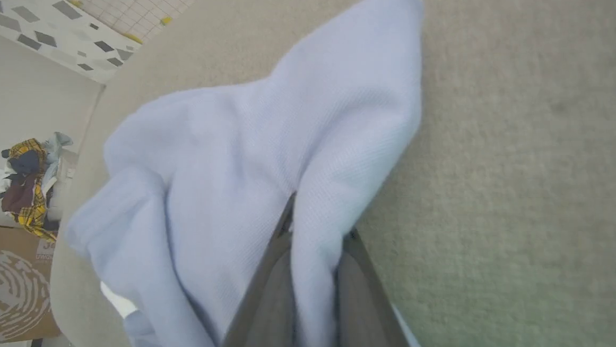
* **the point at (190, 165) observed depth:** 158 mm.
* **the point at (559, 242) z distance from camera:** 78 mm.
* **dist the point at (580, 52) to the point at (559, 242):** 65 mm.
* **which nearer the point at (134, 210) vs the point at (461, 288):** The point at (461, 288).
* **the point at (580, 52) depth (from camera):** 86 mm.
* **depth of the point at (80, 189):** 365 mm.
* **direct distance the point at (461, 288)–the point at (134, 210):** 177 mm.
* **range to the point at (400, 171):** 110 mm.
